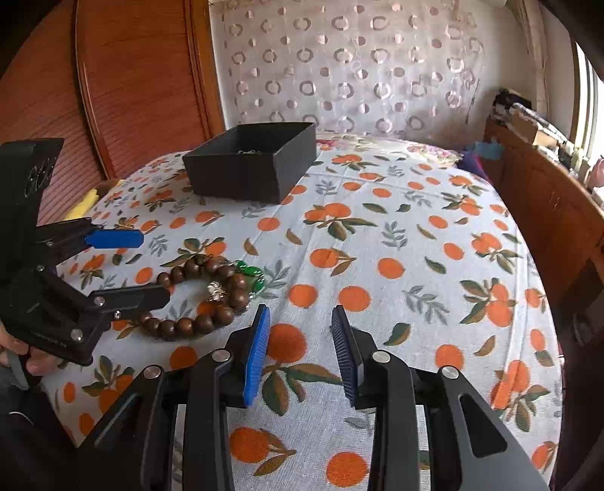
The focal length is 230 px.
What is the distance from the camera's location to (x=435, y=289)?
0.148 m

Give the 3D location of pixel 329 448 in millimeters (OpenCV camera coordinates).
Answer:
(14, 96, 86)

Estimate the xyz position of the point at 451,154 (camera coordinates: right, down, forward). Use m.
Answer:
(0.847, -0.562, 1.016)

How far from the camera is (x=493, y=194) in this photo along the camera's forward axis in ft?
0.779

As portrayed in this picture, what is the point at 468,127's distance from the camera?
1.371m

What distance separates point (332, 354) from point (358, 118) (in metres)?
2.080

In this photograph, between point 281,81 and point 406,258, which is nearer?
point 406,258

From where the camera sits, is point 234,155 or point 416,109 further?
point 416,109

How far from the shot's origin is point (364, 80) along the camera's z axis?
1.459 metres

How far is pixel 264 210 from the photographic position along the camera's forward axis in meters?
0.231

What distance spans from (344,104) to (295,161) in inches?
74.65

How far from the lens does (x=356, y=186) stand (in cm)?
25.5

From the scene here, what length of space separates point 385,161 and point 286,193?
167mm

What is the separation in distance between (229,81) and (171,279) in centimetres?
237.1

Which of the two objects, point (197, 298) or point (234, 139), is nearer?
point (197, 298)

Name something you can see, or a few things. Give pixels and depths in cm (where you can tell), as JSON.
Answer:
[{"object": "wooden panel", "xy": [132, 87]}, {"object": "patterned curtain", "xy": [359, 68], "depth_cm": 139.7}, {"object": "bracelet", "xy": [200, 295]}]

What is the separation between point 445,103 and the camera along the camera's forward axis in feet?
4.347

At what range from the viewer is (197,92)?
0.997m
